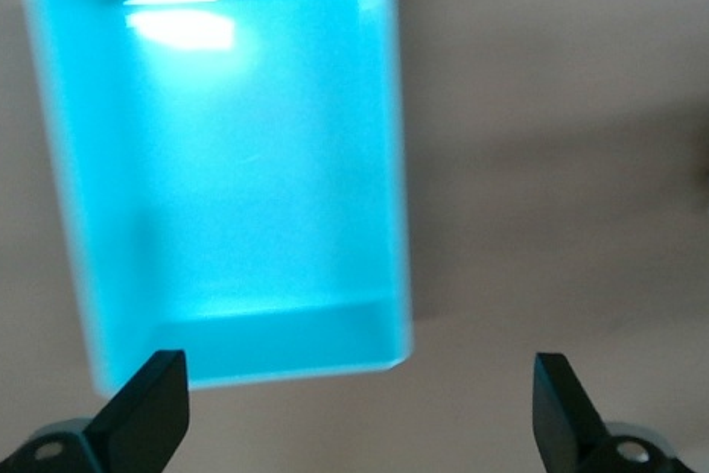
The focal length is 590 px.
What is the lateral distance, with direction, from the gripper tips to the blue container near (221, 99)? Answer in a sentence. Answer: Taken left-right from the claw, the blue container near (221, 99) is located 0.146 meters to the left.
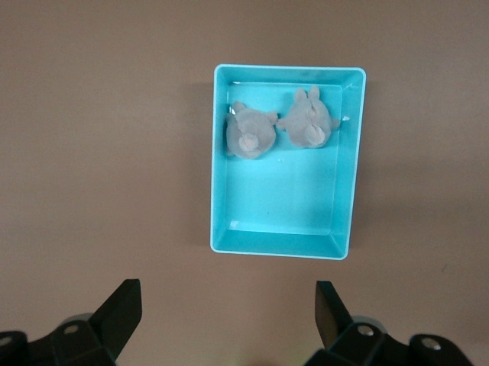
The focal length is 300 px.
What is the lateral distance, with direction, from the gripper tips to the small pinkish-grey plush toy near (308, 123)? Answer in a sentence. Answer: Taken left-right from the claw, the small pinkish-grey plush toy near (308, 123) is located 0.114 meters to the right.
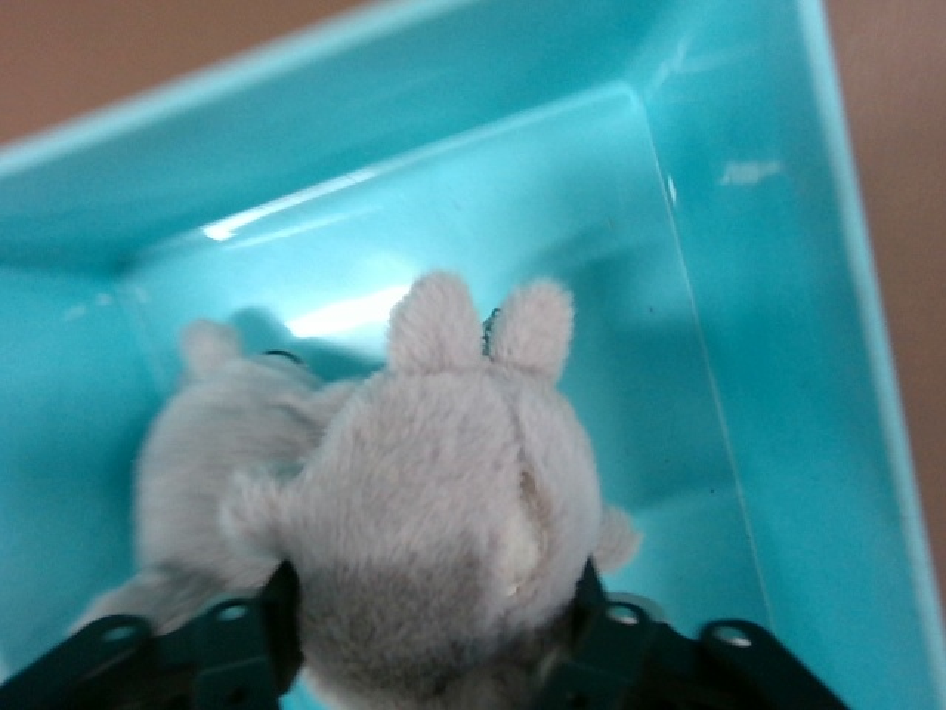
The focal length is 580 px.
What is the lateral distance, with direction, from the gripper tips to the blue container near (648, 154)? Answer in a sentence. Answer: Taken left-right from the claw, the blue container near (648, 154) is located 0.074 meters to the right.
